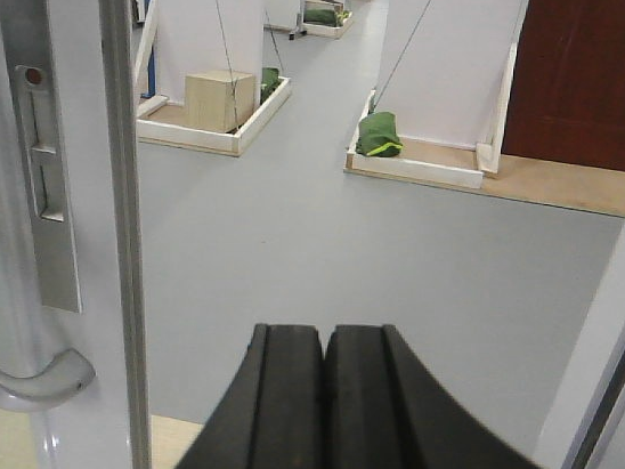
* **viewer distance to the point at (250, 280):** 1.81 m
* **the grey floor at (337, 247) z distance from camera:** 2.04 m
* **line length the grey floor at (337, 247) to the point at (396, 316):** 0.40 m
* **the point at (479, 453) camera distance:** 0.08 m
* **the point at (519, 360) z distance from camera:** 1.62 m
